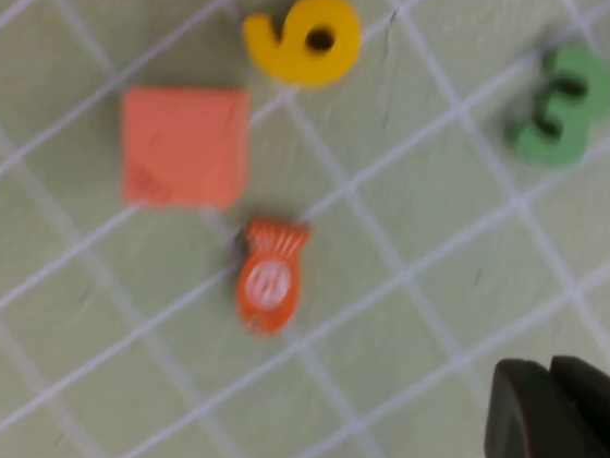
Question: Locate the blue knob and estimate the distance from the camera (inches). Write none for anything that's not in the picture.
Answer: none

